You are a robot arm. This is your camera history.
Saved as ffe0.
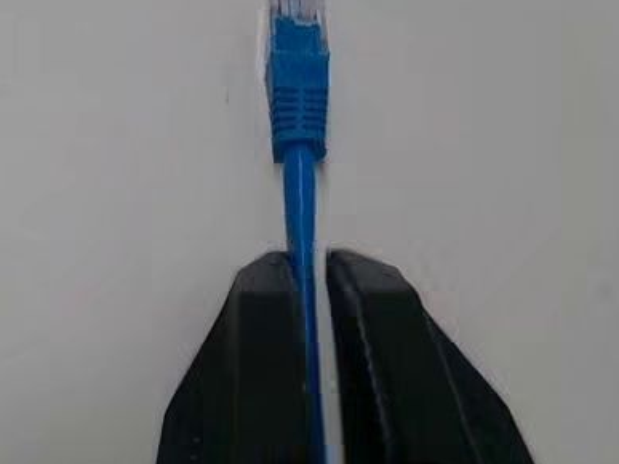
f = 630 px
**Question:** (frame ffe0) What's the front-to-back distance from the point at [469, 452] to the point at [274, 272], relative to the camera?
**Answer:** around 0.021 metres

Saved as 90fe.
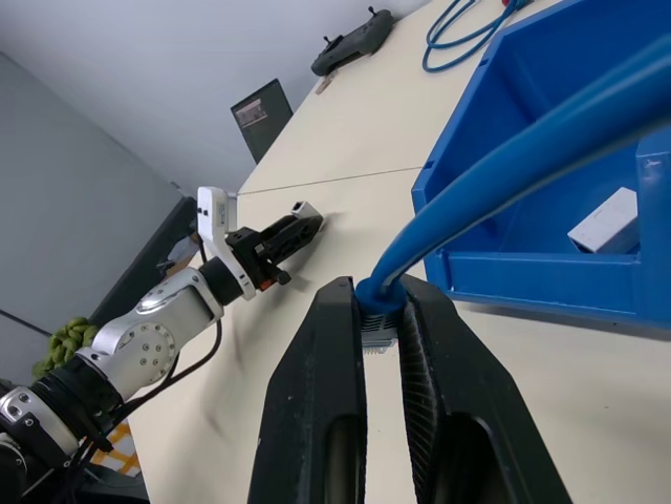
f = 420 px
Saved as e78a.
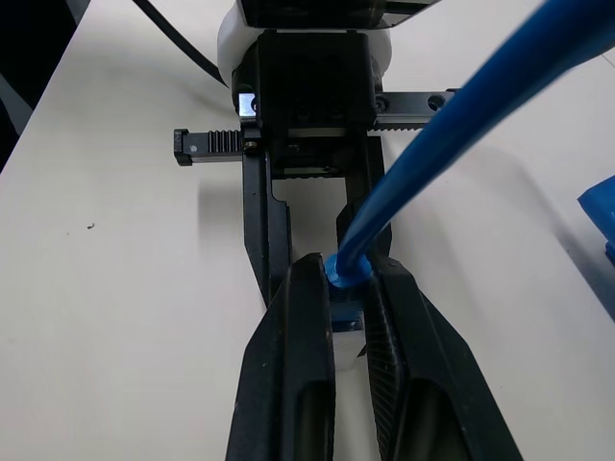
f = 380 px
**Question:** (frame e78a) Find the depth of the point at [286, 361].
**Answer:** around 0.062 metres

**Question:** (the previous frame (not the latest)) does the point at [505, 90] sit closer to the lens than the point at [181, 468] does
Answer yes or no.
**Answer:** yes

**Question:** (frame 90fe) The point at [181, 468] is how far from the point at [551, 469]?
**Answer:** around 0.399 metres

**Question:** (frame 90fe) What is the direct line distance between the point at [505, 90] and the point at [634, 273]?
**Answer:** around 0.158 metres

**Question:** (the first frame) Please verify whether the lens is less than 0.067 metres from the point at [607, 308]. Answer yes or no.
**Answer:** no

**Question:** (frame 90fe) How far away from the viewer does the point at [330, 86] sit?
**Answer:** around 0.755 metres

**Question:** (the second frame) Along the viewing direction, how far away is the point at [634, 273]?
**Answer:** around 0.156 metres

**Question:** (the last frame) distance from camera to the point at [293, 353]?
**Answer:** around 0.063 metres

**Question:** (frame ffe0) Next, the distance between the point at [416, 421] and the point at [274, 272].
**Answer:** around 0.028 metres

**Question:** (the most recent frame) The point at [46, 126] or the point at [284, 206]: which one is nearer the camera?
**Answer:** the point at [284, 206]

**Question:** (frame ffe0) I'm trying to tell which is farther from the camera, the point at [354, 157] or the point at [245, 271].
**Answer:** the point at [354, 157]

